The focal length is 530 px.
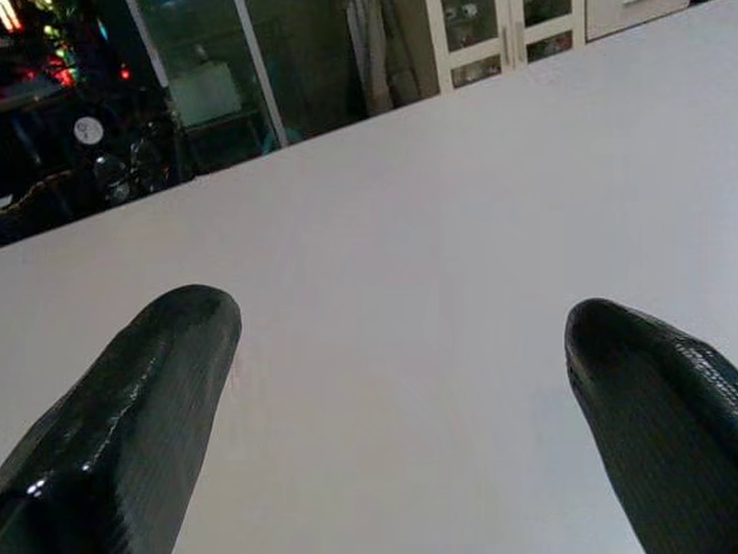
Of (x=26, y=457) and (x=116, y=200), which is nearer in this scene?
(x=26, y=457)

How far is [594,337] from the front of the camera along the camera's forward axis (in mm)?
93

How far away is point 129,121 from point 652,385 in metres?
1.081

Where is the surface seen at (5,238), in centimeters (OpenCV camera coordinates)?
(-55.8, -5.9, 80.5)

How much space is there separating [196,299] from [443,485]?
0.155 metres

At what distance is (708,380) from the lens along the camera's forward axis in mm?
69

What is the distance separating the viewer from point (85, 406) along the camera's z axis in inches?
2.51

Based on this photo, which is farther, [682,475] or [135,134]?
[135,134]

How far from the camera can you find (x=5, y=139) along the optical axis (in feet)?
3.036

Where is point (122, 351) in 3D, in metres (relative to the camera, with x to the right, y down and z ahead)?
(-0.034, 0.010, 0.073)

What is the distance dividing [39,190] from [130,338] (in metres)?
0.992

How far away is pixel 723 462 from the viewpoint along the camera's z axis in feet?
0.206

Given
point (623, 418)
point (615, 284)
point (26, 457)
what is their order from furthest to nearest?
point (615, 284)
point (623, 418)
point (26, 457)

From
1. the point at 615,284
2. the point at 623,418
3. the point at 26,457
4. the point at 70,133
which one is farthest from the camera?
the point at 70,133

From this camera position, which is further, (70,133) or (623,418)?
(70,133)

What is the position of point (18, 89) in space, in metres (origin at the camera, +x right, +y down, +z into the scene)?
(-0.648, -0.348, 0.968)

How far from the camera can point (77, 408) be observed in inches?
2.50

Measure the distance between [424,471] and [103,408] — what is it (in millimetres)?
178

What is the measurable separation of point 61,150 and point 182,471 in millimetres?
1044

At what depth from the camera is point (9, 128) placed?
926 millimetres

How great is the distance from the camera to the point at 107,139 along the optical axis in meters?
0.948

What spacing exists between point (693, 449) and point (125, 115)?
43.40 inches

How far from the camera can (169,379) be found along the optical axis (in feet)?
0.235
